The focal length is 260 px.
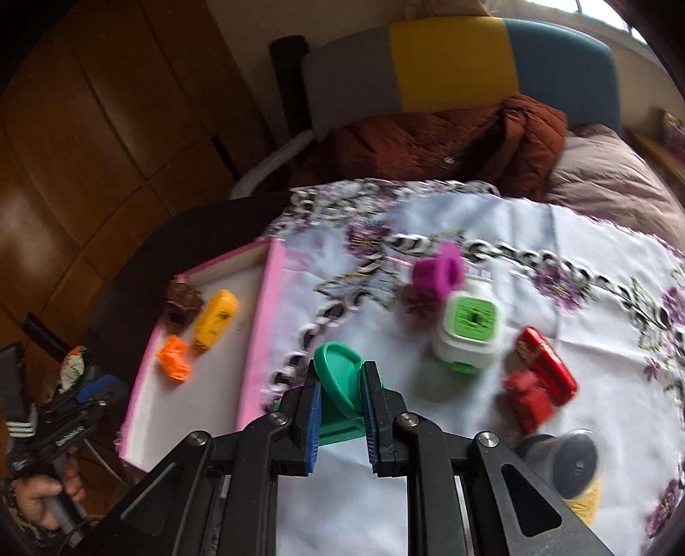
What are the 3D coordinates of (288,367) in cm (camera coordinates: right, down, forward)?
(-5.1, 6.6, 24.6)

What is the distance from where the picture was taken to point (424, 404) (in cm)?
18.4

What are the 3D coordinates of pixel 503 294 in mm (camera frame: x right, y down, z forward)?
(156, -5, 219)

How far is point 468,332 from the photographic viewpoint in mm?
167

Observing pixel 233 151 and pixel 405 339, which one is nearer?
pixel 405 339

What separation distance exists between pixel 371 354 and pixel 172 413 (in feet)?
0.789

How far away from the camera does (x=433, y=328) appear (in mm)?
222

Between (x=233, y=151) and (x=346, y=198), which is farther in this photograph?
(x=233, y=151)

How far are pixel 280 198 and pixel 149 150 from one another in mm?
837

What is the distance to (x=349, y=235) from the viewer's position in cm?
33.9

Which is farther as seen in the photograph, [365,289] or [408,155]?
[408,155]

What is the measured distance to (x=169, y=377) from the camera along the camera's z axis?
28.1 cm

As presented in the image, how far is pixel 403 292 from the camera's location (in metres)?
0.253

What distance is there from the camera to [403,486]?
148 mm

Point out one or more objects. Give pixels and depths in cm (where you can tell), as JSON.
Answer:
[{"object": "grey cylinder", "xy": [565, 462]}, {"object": "box wall", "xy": [266, 325], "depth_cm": 26.1}, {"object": "green toy", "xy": [338, 364], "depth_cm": 11.9}, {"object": "flowered cloth", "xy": [578, 257]}, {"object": "brown jacket", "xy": [450, 141], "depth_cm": 47.4}]

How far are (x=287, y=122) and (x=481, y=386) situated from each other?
4.074 feet

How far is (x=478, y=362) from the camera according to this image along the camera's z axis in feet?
0.532

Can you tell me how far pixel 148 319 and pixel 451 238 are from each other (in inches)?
20.41
